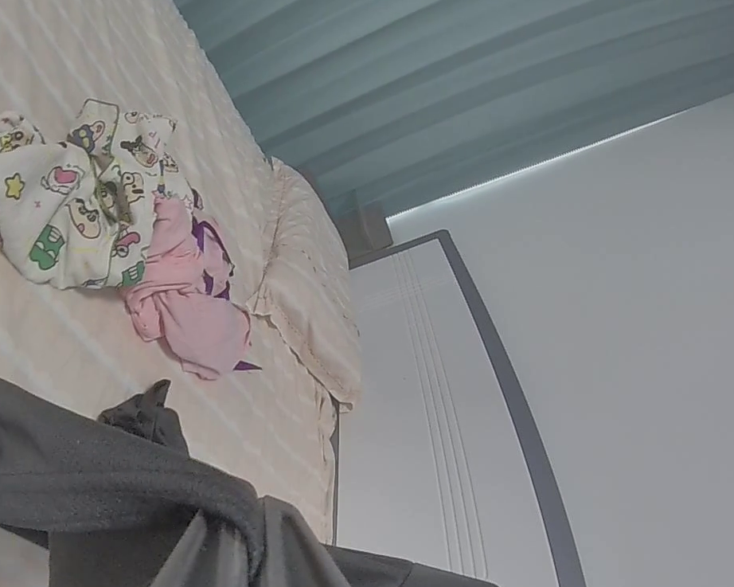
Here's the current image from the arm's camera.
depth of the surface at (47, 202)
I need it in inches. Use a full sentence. The surface at (47, 202) has a depth from the camera of 12.2 inches.
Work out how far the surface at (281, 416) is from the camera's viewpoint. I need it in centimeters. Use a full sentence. The estimated depth of the surface at (281, 416) from the camera is 77.1 centimeters.
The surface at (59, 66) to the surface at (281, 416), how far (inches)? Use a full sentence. In the real scene, the surface at (59, 66) and the surface at (281, 416) are separated by 28.0 inches, point to point.
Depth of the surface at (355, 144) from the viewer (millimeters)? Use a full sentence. The surface at (355, 144) appears at a camera distance of 1644 millimeters.
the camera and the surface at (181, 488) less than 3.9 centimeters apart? Nope.
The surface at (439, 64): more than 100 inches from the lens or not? Nope.
